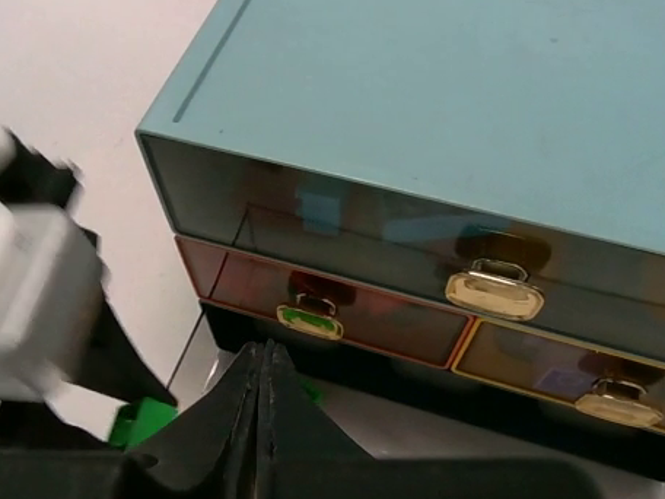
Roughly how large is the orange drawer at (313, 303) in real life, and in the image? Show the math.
Real span ≈ 16.1 cm
Edge pixels: (186, 269), (458, 343)
Apparent span = √((458 - 186)² + (343 - 269)²) = 282 px
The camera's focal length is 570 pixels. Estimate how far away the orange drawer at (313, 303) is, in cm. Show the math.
Distance = focal length × real span / apparent span = 570 × 16.1 / 282 = 32.5 cm
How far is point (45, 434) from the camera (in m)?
0.197
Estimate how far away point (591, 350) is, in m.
0.274
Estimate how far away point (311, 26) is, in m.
0.272
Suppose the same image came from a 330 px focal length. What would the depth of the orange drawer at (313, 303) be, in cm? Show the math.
Distance = focal length × real span / apparent span = 330 × 16.1 / 282 = 18.8 cm
